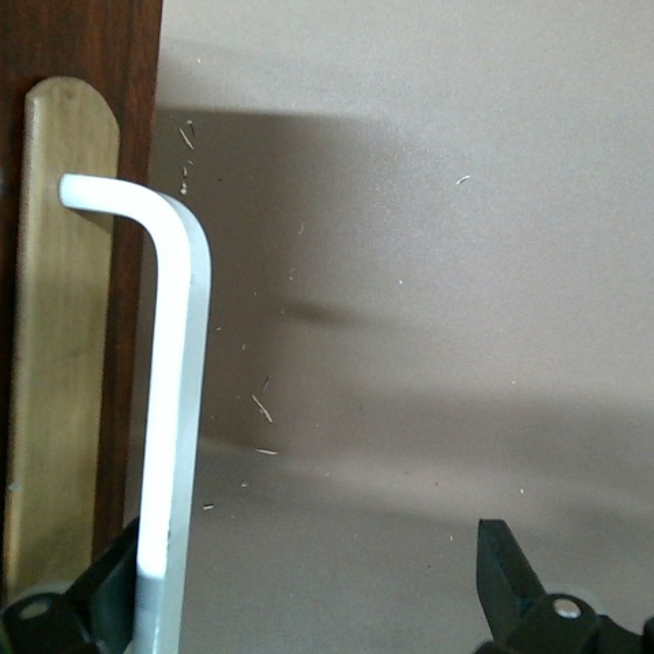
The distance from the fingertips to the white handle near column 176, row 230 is 10cm.
